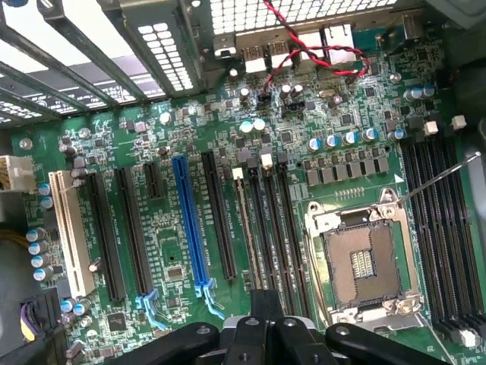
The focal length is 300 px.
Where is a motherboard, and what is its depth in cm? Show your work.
Position in the image: (175, 207)
Opposite edges: (33, 260), (468, 189)
Size in the image = √((468 - 33)² + (260 - 189)²) = 441 px
Real size ≈ 31.9 cm
Distance = focal length × real size / size in the image = 300 × 31.9 / 441 = 21.7 cm
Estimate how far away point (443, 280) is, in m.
0.218
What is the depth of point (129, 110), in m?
0.216
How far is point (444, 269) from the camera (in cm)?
21.8
